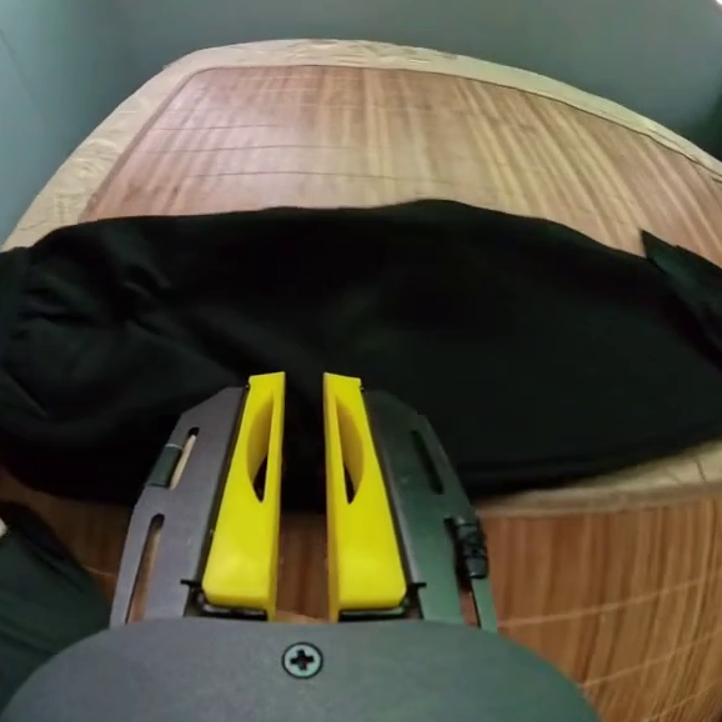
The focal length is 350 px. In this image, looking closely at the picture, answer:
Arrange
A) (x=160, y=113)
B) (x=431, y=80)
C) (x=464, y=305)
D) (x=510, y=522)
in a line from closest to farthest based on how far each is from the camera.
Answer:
(x=510, y=522) < (x=464, y=305) < (x=160, y=113) < (x=431, y=80)

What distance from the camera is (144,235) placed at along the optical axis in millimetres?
264

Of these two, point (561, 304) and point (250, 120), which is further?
point (250, 120)

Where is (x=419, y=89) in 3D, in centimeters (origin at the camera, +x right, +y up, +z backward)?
(12.5, 49.7, -53.9)

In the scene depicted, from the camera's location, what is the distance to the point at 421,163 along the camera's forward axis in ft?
1.379

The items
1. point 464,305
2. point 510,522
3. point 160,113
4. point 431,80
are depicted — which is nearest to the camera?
point 510,522

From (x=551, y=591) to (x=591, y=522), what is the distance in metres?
0.061

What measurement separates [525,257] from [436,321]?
120 millimetres

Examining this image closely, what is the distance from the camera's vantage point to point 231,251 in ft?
0.862

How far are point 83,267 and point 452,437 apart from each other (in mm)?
336

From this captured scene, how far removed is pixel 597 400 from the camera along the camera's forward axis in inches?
10.63

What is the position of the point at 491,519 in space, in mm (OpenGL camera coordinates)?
(94, -107, -223)

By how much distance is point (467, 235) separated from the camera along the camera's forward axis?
0.963 ft

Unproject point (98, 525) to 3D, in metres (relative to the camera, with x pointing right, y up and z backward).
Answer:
(-0.194, -0.123, -0.195)

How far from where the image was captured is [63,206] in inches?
12.26

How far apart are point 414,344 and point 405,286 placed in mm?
45

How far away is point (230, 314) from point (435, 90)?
60.2cm

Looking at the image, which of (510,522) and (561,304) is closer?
(510,522)

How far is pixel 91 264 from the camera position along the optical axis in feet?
0.786

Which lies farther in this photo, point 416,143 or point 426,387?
point 416,143

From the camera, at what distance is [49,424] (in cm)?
17.2

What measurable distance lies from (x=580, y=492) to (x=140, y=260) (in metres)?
0.401

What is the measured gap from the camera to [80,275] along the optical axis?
237 mm
